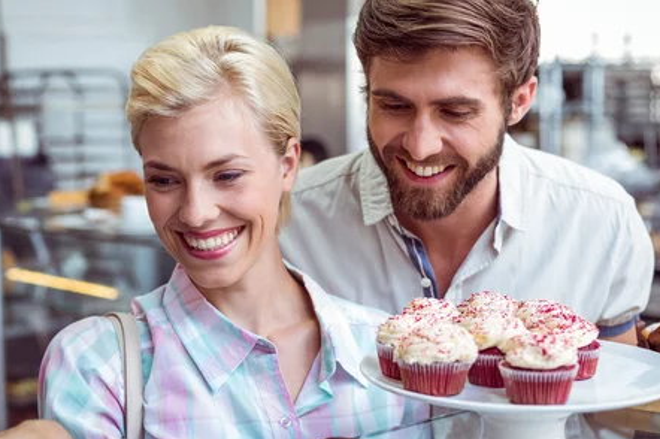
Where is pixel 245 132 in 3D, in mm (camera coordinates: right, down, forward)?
(-113, -117, 1618)

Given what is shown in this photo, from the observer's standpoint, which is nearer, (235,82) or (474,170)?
(235,82)

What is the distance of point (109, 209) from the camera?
474 centimetres

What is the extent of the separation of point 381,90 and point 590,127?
3.97 meters

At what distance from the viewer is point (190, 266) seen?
1624 millimetres

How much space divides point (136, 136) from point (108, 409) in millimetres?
363

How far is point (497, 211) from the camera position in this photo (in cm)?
230

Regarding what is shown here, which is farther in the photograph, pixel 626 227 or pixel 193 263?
pixel 626 227

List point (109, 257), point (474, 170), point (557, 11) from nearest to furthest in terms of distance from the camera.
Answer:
point (474, 170), point (109, 257), point (557, 11)

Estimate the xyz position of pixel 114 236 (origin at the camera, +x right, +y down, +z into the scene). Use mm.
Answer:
(-754, 60, 4222)

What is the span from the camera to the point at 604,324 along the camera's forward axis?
2.39 m

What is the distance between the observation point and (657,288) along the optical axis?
5.68 meters

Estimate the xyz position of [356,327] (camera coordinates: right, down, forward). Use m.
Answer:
(0.04, 0.16, 1.80)

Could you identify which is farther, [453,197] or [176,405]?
[453,197]

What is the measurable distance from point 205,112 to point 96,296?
3787 millimetres

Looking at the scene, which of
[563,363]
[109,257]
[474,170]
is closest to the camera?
[563,363]

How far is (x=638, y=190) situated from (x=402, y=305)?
4245 millimetres

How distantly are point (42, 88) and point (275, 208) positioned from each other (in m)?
4.48

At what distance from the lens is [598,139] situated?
242 inches

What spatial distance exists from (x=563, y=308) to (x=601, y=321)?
31.3 inches

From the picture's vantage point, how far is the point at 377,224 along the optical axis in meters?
2.33

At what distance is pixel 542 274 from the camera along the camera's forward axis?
7.62 feet

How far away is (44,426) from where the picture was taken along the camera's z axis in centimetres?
135
